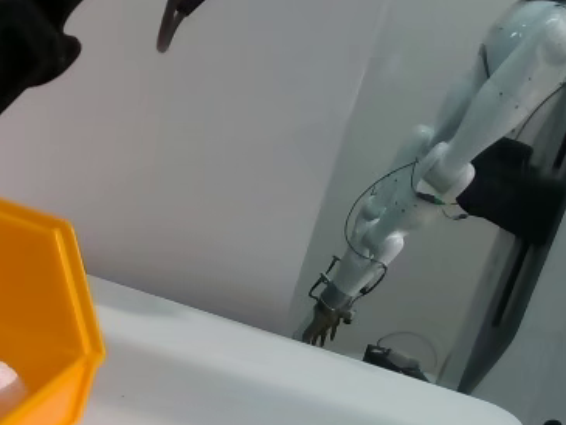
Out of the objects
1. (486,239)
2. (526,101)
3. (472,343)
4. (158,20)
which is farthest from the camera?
(486,239)

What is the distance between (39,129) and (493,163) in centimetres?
134.5

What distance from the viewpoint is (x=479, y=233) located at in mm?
2499

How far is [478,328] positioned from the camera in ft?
6.95

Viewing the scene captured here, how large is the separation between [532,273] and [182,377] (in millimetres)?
1511

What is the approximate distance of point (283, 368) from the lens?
27.75 inches

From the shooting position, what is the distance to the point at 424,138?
215.3 centimetres

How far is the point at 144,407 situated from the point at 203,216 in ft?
0.90

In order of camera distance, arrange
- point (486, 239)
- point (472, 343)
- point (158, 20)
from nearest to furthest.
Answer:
point (158, 20), point (472, 343), point (486, 239)

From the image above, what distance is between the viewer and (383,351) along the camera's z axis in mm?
2263

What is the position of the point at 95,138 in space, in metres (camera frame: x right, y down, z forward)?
(-0.159, -0.062, 0.805)

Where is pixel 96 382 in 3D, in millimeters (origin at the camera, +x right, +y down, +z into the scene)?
(-117, 107, 585)

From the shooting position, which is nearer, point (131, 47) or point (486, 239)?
point (131, 47)

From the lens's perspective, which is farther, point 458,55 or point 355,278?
point 458,55

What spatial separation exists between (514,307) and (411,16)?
935 millimetres

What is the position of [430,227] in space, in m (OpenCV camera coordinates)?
(0.394, 0.040, 2.543)

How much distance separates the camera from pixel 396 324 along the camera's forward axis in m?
2.57

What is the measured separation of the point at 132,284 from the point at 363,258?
1.19 m

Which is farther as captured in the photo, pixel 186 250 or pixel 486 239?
pixel 486 239

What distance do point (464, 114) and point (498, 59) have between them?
0.451ft

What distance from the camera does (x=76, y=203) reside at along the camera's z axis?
817mm

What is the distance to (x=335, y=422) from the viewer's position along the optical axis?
0.64 metres

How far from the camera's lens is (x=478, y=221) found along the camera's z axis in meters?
2.49
